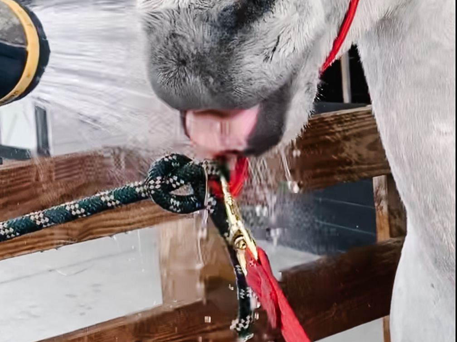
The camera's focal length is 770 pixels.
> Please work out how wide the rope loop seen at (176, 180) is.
About 0.065 m
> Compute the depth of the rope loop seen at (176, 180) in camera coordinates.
About 0.865 m
